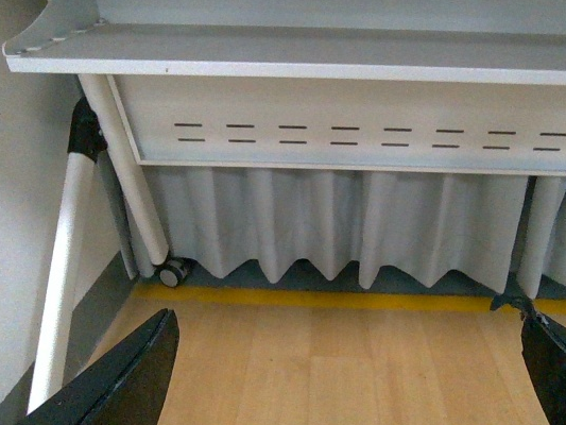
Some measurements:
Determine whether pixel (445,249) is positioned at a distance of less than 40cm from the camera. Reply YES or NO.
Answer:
NO
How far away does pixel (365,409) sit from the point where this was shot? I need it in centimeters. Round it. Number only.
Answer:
70
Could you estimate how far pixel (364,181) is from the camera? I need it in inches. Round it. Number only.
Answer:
33
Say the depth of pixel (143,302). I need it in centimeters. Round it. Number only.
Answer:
90
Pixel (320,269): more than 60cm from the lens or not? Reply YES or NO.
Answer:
YES
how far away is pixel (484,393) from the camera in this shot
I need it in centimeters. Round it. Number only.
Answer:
71
